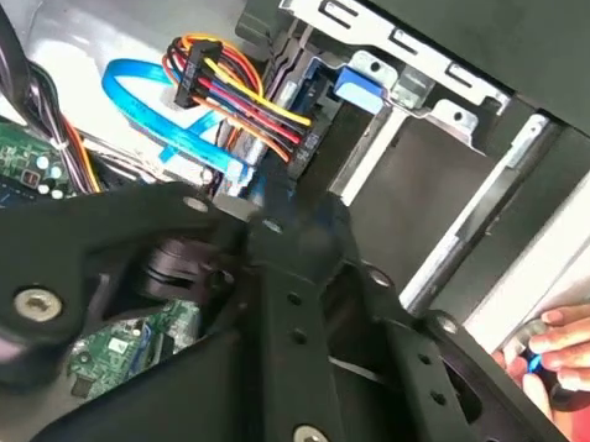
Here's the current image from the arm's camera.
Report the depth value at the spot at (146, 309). I'd say 102mm.
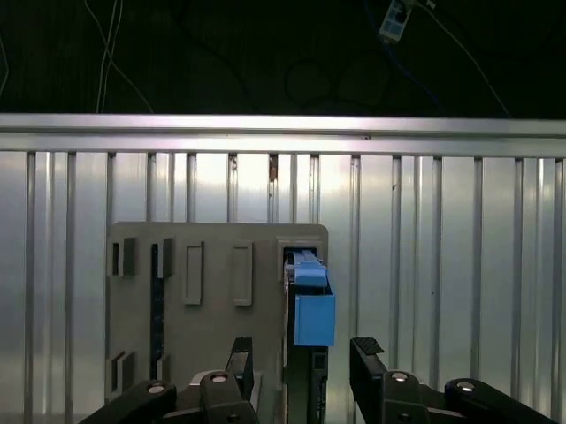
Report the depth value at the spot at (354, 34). I'd say 1156mm.
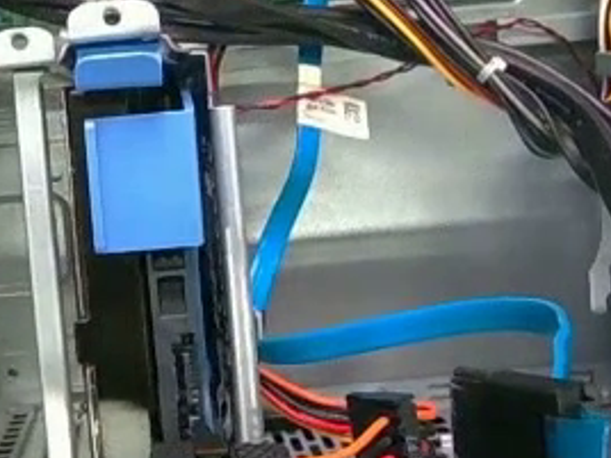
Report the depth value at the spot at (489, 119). I'd say 345mm.
